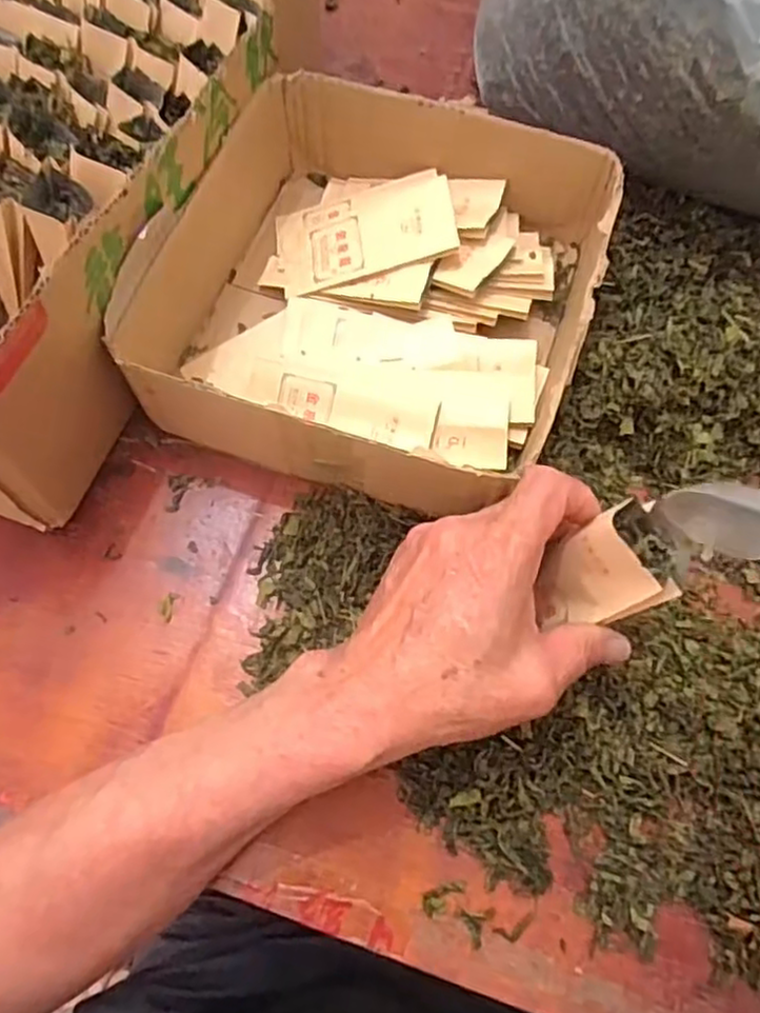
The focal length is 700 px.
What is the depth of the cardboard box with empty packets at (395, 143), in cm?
40.8
